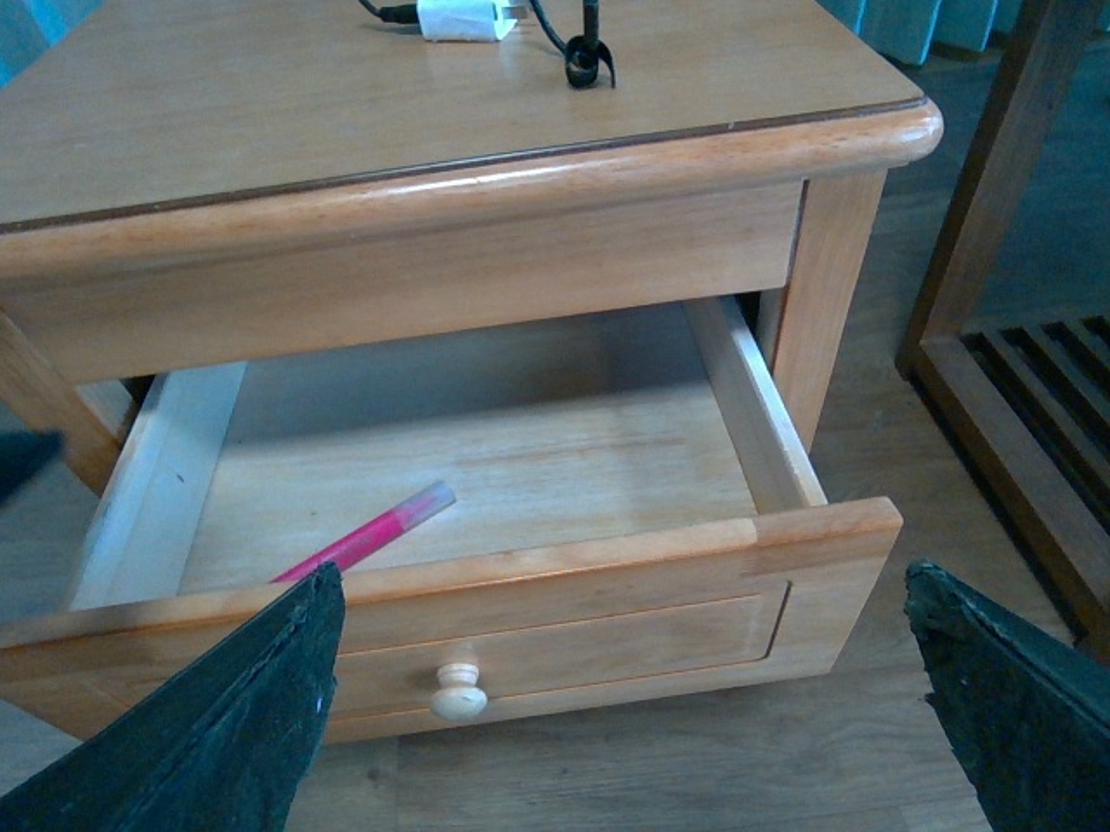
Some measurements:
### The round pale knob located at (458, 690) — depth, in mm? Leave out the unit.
293

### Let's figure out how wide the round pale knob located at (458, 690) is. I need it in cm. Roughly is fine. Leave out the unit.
2

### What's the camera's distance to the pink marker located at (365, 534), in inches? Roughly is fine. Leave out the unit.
16

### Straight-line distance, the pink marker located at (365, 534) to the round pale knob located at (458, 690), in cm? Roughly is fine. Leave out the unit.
13

